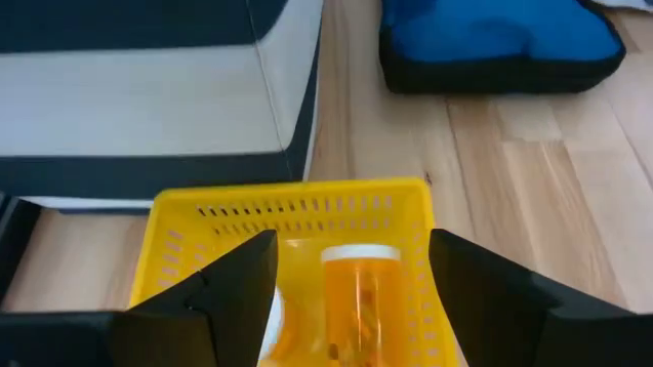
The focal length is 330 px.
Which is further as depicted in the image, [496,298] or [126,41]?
[126,41]

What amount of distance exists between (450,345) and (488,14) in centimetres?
23.2

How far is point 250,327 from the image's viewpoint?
0.258 ft

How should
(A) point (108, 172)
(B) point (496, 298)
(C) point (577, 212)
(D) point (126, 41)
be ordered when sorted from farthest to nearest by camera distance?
(C) point (577, 212)
(A) point (108, 172)
(D) point (126, 41)
(B) point (496, 298)

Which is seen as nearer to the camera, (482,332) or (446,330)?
(482,332)

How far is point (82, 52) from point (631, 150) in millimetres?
336

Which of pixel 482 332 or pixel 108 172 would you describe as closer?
pixel 482 332

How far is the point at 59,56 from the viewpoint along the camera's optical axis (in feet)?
0.362

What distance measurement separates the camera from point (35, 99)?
0.134 metres

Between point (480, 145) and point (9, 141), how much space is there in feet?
0.971

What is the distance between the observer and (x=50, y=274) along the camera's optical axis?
0.247 m

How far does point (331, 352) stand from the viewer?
176mm

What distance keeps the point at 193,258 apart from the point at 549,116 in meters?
0.291

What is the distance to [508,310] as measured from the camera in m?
0.068

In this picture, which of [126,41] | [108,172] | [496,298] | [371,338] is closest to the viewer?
[496,298]

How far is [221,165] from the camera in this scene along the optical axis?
17.9 centimetres

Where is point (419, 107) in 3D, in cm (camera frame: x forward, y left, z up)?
(28.4, -8.0, 6.5)

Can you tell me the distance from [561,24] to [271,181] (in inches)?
9.91

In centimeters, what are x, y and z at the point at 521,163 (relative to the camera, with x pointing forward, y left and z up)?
(24.8, -14.7, 1.5)

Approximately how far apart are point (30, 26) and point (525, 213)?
0.886 ft

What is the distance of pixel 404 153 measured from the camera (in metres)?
0.263

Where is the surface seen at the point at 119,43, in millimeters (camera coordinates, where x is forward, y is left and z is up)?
(104, 65, 44)

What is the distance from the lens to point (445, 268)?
94mm
